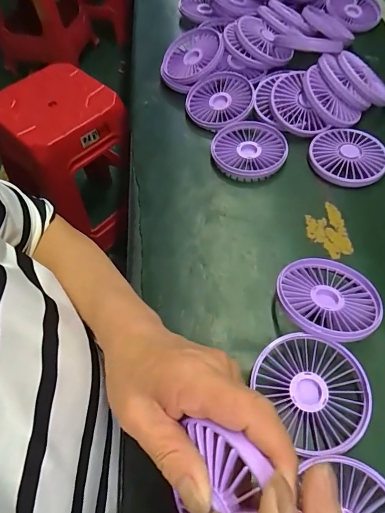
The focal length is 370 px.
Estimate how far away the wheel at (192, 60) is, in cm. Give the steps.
Endpoints: (163, 81), (219, 33)
Actual size ≈ 10.3 cm
Apparent size = √((219 − 163)² + (81 − 33)²) = 74 px
Distance = focal length × actual size ÷ apparent size = 370 × 10.3 ÷ 74 = 51.5 cm
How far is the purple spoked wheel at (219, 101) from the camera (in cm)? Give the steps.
Endpoints: (185, 101), (253, 101)
Actual size ≈ 8.9 cm
Apparent size = 253 − 185 = 68 px
Distance = focal length × actual size ÷ apparent size = 370 × 8.9 ÷ 68 = 48.4 cm
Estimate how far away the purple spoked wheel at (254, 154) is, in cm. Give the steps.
Endpoints: (210, 151), (288, 151)
Actual size ≈ 9.5 cm
Apparent size = 288 − 210 = 78 px
Distance = focal length × actual size ÷ apparent size = 370 × 9.5 ÷ 78 = 45.1 cm
